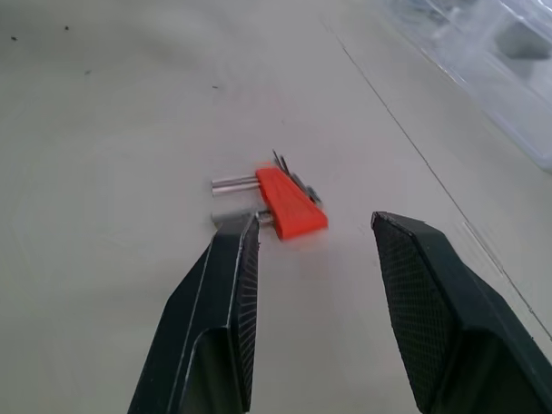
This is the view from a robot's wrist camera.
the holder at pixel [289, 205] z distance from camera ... 0.20 meters.
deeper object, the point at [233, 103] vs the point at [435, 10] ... The point at [435, 10].
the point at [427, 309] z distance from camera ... 0.07 meters.
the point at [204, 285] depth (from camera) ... 0.07 meters.
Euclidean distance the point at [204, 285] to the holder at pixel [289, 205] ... 0.14 meters.
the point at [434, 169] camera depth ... 0.30 meters.
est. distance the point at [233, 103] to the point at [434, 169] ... 0.17 meters.
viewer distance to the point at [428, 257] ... 0.07 meters.
